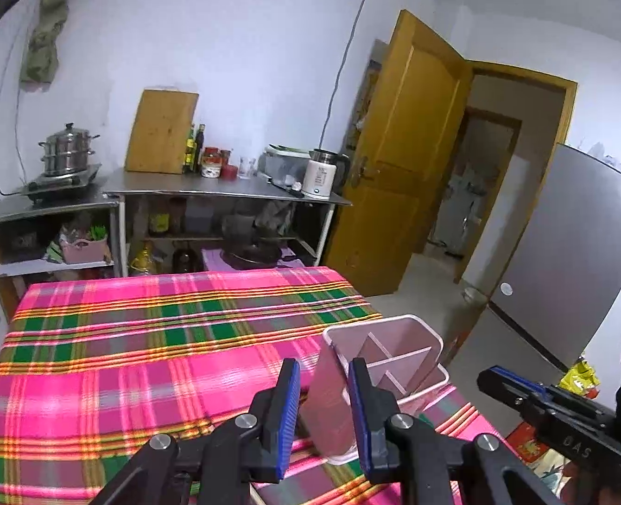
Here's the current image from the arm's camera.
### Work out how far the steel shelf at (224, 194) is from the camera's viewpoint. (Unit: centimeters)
around 115.3 cm

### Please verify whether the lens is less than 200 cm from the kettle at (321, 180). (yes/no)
yes

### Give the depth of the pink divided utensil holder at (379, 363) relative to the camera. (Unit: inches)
around 11.2 in

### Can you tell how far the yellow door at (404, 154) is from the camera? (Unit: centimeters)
around 165.0 cm

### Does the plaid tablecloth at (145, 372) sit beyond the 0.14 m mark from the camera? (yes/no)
yes

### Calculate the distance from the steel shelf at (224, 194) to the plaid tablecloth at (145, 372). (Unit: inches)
around 36.9 in

